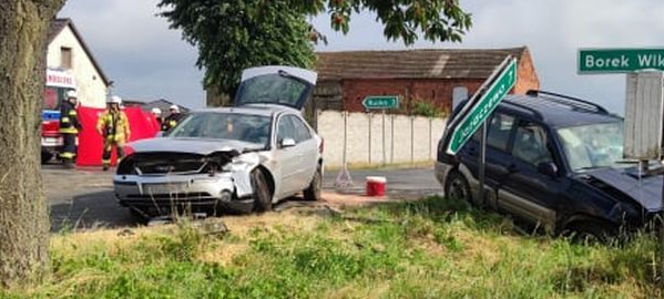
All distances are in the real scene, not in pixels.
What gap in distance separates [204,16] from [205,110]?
51.9ft

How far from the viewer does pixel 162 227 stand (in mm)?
8054

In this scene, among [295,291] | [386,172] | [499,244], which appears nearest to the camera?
[295,291]

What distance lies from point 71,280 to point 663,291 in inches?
164

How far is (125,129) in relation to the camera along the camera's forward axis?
60.8 ft

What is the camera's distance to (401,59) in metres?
50.9

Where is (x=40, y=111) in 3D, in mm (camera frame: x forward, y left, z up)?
(5699, 2064, 272)

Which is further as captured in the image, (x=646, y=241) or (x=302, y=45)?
(x=302, y=45)

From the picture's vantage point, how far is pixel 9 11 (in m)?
5.36

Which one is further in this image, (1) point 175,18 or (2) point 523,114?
(1) point 175,18

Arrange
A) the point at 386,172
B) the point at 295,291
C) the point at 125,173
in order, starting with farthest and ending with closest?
1. the point at 386,172
2. the point at 125,173
3. the point at 295,291

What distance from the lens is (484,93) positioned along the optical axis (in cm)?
920

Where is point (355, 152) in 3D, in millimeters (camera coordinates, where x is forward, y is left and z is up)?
(27804, -853, -100)

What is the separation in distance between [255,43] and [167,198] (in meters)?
17.6

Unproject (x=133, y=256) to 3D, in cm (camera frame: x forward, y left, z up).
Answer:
(665, 166, -90)

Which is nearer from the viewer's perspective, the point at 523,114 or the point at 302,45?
the point at 523,114

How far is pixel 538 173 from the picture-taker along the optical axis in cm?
878

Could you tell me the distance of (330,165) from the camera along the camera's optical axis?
25.1 metres

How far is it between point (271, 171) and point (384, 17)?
2530 millimetres

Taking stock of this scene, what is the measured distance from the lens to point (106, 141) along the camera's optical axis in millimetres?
18575

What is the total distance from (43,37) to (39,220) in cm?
129

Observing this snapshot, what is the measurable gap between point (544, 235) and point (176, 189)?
423cm

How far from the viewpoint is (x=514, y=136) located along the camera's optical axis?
9503mm
